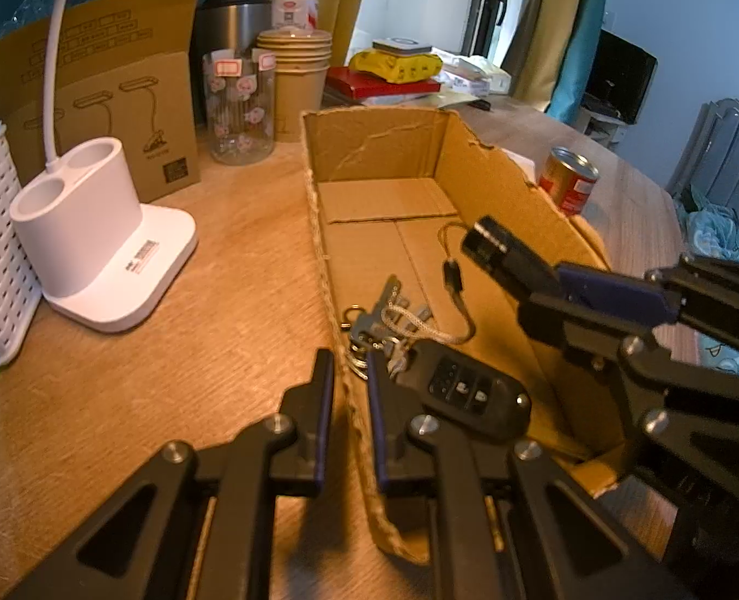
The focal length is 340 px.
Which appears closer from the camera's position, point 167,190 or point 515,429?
point 515,429

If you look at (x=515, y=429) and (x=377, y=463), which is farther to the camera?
(x=515, y=429)

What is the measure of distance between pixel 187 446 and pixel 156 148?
0.23 meters

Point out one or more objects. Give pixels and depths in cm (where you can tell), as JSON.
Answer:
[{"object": "key ring", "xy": [470, 393]}, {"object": "jar", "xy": [241, 105], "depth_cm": 22.6}, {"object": "flashlight", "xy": [508, 257], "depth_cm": 12.2}, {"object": "open cardboard box", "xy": [372, 143], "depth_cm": 24.2}]

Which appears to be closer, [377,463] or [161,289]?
[377,463]

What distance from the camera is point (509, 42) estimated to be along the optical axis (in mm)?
849

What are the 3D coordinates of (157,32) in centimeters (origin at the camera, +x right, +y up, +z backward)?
(-13.5, 17.1, -12.9)

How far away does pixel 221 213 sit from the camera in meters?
0.23

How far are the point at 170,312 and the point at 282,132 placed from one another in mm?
224

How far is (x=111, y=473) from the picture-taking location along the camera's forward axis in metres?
0.10

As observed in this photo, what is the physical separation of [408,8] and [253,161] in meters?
2.21

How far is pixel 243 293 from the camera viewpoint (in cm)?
18.2

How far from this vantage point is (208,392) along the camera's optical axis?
0.462 feet

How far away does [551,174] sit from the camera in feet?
0.84

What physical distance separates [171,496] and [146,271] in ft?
0.50

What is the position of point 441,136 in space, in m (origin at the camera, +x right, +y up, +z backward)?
(0.061, 0.132, -0.246)

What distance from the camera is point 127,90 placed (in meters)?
0.15

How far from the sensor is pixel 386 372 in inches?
4.23
